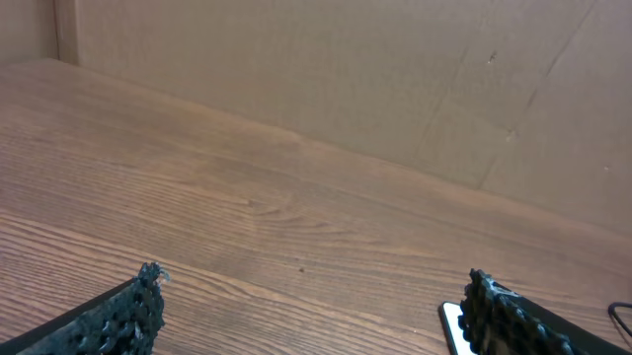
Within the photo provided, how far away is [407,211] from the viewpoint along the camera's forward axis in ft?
1.596

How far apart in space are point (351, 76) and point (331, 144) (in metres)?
0.132

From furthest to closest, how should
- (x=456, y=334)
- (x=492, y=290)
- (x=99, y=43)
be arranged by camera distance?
1. (x=99, y=43)
2. (x=456, y=334)
3. (x=492, y=290)

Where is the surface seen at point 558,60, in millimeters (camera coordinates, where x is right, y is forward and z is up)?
(401, 527, 195)

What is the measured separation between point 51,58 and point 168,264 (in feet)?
1.904

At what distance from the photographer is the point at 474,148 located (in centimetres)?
60.8

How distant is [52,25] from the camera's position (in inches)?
23.70

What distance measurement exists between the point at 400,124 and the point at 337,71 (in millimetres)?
153

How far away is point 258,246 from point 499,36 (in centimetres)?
50.4

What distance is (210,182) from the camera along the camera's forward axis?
16.24 inches

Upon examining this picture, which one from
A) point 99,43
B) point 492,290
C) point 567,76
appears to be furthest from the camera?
point 99,43

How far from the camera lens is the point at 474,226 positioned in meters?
0.506

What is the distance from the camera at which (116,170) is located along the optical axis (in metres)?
0.382

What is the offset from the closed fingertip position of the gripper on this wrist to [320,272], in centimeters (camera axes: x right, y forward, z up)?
(0.5, 23.9, -6.5)

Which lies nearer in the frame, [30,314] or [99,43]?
[30,314]

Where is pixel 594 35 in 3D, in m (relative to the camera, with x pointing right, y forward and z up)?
(0.442, 0.505, 0.226)

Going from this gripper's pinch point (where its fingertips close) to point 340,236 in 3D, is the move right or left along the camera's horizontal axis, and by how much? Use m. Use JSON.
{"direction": "right", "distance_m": 0.029}

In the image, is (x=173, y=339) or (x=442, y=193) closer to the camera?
(x=173, y=339)

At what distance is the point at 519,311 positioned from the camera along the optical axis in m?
0.072

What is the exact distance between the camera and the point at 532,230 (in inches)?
21.59

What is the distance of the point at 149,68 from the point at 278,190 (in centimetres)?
38.1

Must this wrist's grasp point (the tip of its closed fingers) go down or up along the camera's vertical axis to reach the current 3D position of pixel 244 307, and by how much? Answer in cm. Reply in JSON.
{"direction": "down", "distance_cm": 7.8}

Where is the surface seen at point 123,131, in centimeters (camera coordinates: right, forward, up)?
(-27.8, 45.9, 6.7)

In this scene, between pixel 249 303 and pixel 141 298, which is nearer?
pixel 141 298

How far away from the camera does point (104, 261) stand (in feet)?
0.902

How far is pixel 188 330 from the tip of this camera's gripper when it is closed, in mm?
198

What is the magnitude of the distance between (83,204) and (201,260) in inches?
5.48
